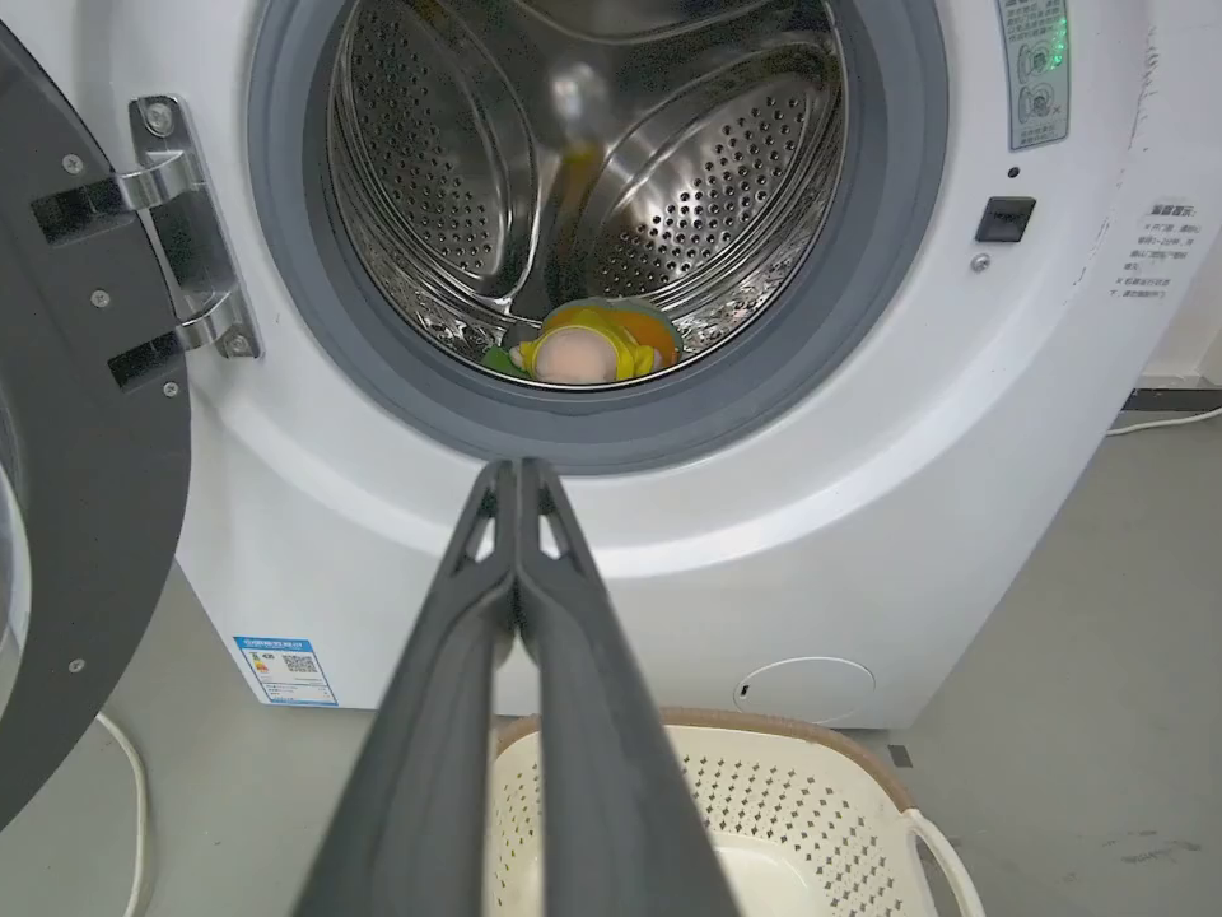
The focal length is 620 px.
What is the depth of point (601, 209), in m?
0.674
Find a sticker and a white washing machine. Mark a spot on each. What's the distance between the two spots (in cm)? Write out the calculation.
Sticker: at (1151, 271), depth ≈ 28.6 cm
White washing machine: at (149, 240), depth ≈ 30.4 cm
Gap in the image plane ≈ 48.9 cm
Depth gap = 30.4 - 28.6 = 1.8 cm
Distance = √(gap in the image plane² + depth gap²) = √(48.9² + 1.8²) = 48.9 cm
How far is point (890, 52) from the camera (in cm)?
25.8
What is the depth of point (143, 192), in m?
0.289
